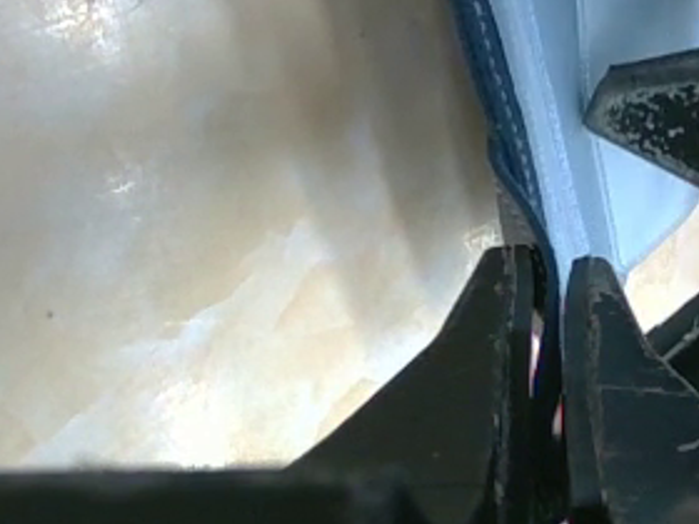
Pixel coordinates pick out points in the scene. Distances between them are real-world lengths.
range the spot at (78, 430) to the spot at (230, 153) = 5 centimeters
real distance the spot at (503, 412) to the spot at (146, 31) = 9 centimeters
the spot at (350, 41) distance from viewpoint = 18 centimeters
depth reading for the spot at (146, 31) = 16 centimeters
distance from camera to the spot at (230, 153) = 18 centimeters
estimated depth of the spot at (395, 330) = 21 centimeters
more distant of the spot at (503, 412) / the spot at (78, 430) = the spot at (78, 430)
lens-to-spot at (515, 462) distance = 8 centimeters
